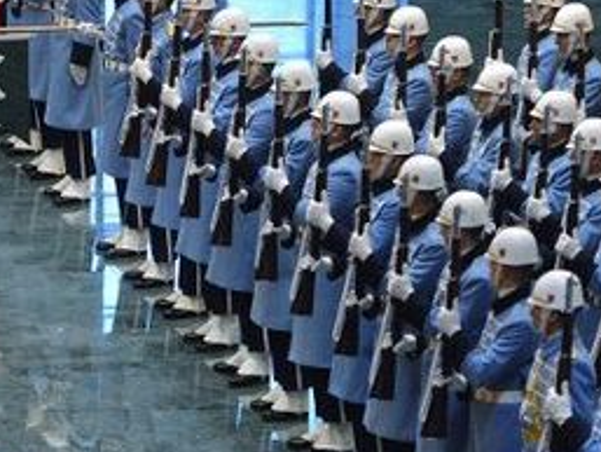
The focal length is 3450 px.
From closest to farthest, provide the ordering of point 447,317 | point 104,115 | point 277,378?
point 447,317 → point 277,378 → point 104,115

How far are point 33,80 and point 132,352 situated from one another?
4233mm

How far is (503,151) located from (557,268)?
1.61 metres

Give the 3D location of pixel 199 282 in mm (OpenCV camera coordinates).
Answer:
(-541, 302, 18573)

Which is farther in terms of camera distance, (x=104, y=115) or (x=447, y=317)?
(x=104, y=115)

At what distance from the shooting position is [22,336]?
18.3 metres

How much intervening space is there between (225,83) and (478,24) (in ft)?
35.1

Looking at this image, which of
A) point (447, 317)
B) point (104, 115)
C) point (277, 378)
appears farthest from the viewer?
point (104, 115)

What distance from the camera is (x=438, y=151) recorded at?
17.3 meters

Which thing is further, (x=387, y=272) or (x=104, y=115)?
(x=104, y=115)

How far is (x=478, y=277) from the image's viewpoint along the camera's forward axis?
1421 cm

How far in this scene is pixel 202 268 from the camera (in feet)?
60.2

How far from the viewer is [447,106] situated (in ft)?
57.6

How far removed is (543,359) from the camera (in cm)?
1322

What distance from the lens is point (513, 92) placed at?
17757 mm

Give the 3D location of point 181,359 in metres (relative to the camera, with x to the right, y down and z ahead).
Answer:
(-0.62, 0.69, 17.96)

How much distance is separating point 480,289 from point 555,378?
1231 millimetres

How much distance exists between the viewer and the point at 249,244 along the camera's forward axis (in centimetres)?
1738

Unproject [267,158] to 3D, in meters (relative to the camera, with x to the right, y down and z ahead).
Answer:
(-0.16, -0.34, 17.23)

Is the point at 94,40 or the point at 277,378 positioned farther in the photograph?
the point at 94,40

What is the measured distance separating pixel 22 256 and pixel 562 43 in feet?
11.8

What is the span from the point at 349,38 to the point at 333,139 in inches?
447

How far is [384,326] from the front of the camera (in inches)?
583
